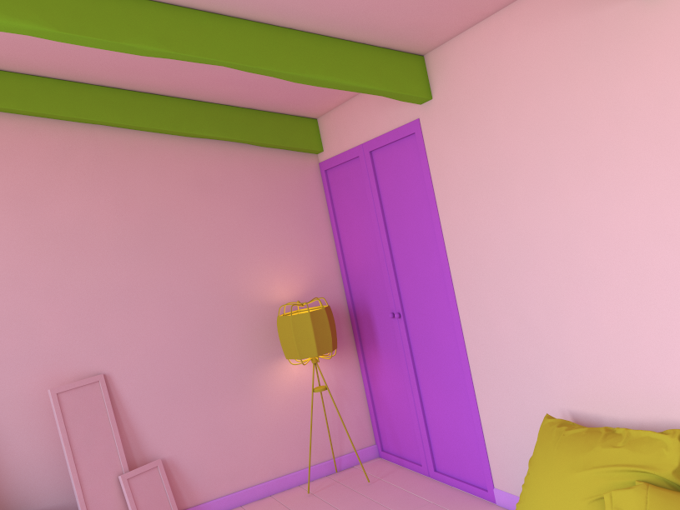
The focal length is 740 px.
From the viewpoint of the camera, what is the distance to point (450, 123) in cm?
452

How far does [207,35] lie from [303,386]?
314 centimetres

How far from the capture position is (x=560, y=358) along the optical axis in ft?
13.2

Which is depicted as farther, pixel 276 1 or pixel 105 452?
pixel 105 452

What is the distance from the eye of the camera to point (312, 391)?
5825 mm

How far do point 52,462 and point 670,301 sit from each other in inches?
168

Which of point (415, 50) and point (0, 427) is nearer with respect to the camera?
point (415, 50)

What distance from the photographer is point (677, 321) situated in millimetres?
3287

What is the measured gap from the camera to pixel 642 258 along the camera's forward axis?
133 inches

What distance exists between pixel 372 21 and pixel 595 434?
246 centimetres

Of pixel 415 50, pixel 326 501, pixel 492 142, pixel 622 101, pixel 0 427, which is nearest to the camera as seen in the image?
pixel 622 101

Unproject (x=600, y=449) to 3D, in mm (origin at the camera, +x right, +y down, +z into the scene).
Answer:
(1170, 875, 3352)

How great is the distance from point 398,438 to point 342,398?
587 mm

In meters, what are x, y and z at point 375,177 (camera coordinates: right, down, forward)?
(0.26, -0.58, 5.50)

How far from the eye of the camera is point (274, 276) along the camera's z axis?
6098 mm

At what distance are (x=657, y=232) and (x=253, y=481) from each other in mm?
3867

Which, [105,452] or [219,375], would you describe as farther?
[219,375]

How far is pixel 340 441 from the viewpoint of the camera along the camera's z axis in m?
6.26

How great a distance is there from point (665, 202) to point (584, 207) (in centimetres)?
48

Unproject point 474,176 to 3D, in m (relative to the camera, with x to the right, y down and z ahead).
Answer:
(0.80, -0.47, 4.40)

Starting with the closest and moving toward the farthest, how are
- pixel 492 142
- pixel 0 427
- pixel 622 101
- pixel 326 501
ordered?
1. pixel 622 101
2. pixel 492 142
3. pixel 0 427
4. pixel 326 501

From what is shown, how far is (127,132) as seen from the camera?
567 centimetres

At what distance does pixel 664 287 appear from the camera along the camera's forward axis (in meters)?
3.31
